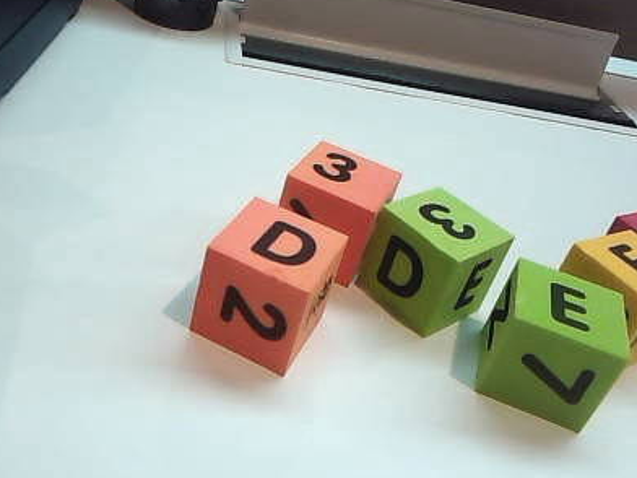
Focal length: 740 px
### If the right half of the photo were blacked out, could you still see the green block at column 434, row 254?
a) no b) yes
a

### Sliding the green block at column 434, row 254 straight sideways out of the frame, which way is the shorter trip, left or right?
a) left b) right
b

